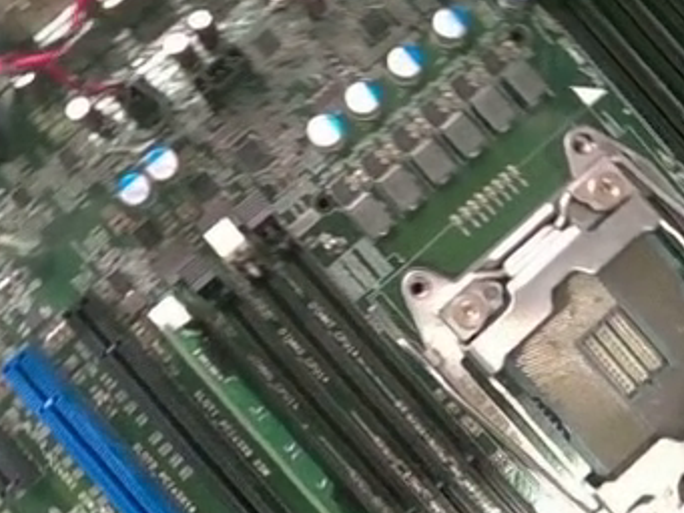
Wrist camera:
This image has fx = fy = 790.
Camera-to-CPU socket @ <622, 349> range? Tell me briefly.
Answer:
Roughly 20 cm.
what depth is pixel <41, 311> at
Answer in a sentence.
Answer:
Pixel <41, 311> sits about 21 cm away.
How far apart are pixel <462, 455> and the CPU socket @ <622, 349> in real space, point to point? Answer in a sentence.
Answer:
That's roughly 5 cm.
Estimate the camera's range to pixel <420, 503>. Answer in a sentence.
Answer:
I'd estimate 20 cm.
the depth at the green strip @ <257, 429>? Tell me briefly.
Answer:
Estimated at 19 cm.
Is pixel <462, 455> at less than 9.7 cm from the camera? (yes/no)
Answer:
No
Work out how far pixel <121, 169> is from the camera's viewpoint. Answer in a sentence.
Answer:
It's about 21 cm away.
